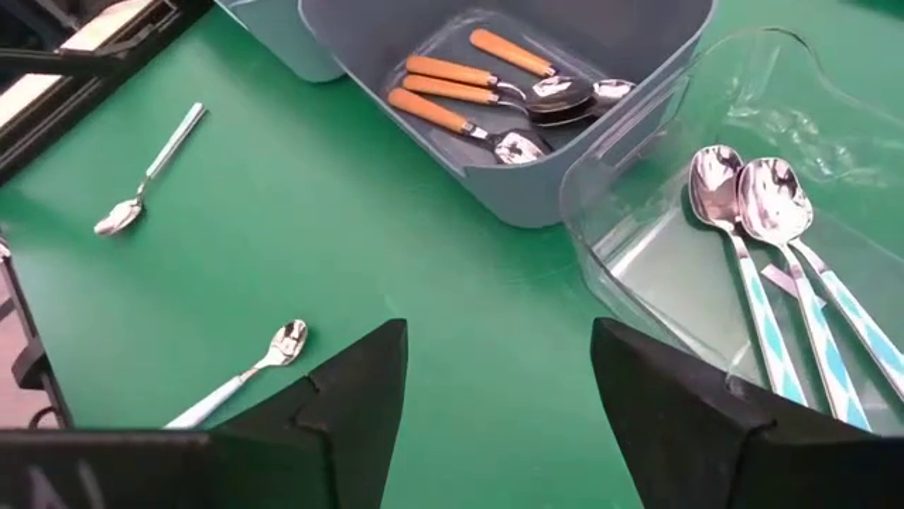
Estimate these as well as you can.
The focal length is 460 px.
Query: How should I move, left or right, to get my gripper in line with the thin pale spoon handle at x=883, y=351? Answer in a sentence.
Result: With the gripper as reference, the thin pale spoon handle at x=883, y=351 sits to the right.
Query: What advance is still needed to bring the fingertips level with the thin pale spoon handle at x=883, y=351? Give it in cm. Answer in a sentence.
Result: The forward offset of the thin pale spoon handle at x=883, y=351 from the gripper's fingertips along the approach axis is 12.6 cm.
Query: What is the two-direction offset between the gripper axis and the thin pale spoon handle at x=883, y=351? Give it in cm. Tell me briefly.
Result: Shift 23.2 cm to the right and 8.5 cm down.
